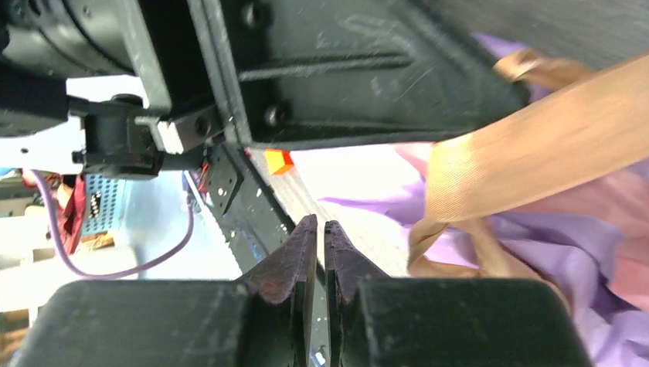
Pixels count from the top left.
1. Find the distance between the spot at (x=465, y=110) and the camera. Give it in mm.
92
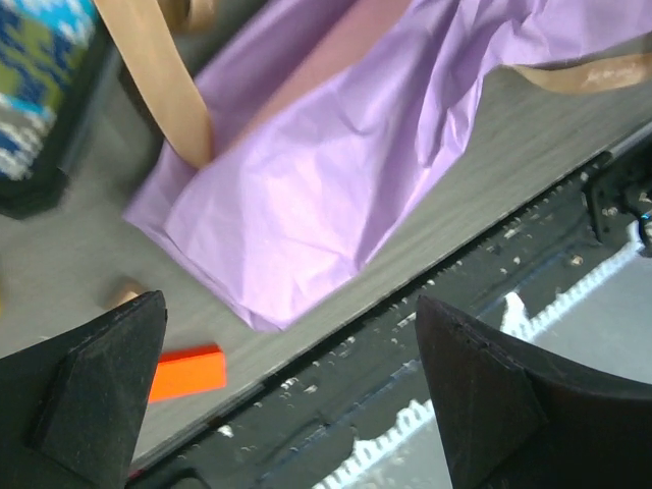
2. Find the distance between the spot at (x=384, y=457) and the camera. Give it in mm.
390
